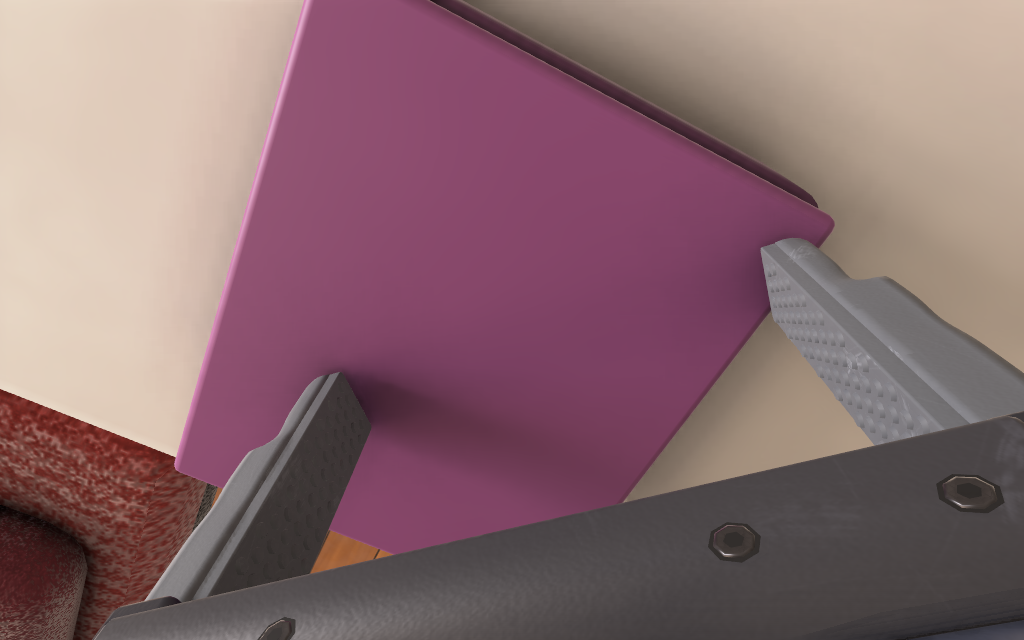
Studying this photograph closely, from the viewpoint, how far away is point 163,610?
0.252ft

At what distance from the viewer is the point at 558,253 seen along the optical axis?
146 mm

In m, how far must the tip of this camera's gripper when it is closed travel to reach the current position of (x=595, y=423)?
0.03

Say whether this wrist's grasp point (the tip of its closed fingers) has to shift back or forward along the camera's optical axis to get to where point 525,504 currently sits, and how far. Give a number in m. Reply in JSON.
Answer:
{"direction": "forward", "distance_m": 0.027}

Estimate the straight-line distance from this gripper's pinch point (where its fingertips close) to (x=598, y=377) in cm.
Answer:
1.7

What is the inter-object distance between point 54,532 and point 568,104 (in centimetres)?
55.3

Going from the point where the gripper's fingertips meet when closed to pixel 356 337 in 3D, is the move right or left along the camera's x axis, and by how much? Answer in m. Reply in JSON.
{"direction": "left", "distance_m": 0.051}

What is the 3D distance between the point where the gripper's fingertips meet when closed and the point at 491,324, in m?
0.02

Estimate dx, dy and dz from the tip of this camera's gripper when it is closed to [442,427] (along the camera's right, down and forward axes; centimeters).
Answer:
(-3.0, 2.4, 1.6)

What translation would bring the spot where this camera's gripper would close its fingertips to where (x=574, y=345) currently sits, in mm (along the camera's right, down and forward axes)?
(7, 0, 1)

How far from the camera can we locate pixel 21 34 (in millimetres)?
173

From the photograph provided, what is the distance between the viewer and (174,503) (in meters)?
0.49

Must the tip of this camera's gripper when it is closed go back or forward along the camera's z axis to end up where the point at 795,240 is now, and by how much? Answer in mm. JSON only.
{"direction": "back", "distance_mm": 19}

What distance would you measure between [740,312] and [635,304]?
1.04 inches

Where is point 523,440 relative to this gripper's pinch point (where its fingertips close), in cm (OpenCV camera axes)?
(-0.6, 2.8, 1.6)

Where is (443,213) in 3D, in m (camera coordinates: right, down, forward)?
(-0.016, -0.026, 0.143)

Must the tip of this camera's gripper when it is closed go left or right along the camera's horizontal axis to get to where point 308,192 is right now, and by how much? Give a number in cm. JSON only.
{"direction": "left", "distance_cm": 5.8}

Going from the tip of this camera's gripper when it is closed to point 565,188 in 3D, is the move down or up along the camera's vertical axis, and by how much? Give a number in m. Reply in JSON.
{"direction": "up", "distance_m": 0.037}

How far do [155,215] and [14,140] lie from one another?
0.05 meters

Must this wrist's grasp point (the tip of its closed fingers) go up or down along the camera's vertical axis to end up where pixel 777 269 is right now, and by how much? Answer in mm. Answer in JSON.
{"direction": "up", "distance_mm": 18}
